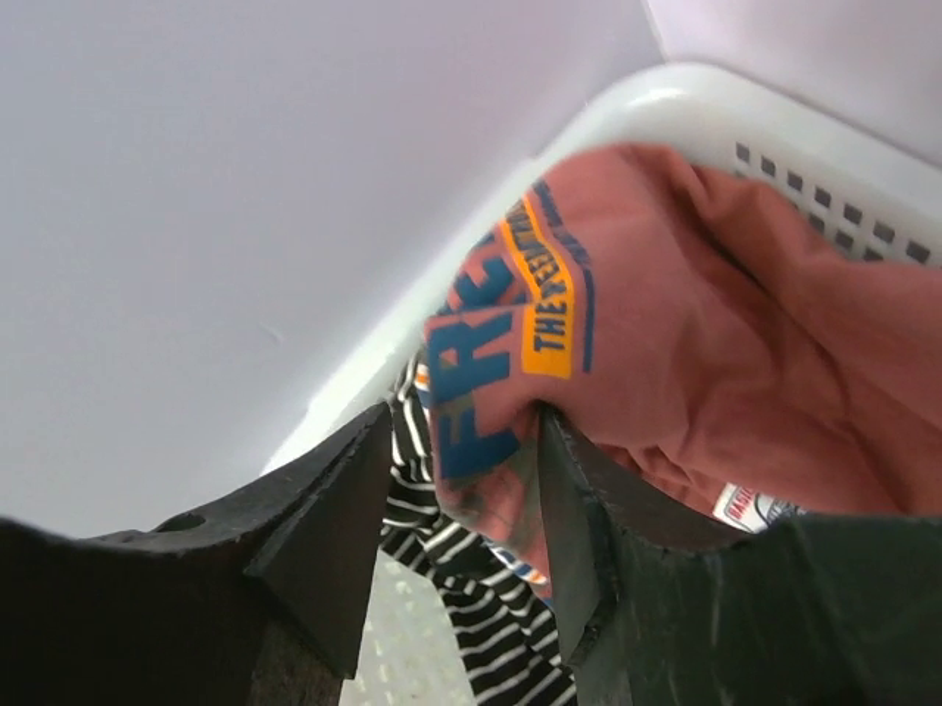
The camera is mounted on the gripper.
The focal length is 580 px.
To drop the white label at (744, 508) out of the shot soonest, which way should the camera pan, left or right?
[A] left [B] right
A

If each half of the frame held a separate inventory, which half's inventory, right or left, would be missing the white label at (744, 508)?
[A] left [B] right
A

